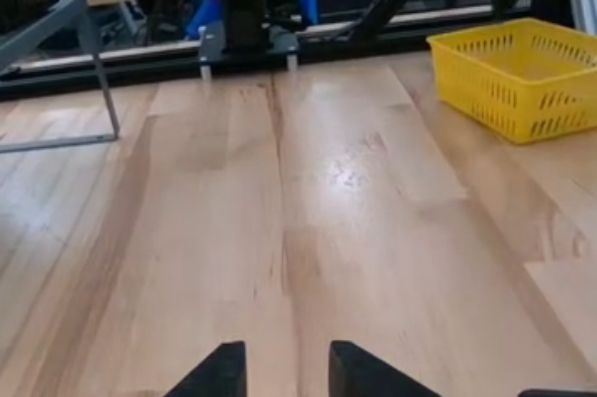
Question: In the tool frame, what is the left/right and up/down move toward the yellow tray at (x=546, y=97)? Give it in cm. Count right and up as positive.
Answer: [+22, +4]

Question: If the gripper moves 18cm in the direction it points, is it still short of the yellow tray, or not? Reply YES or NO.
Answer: YES

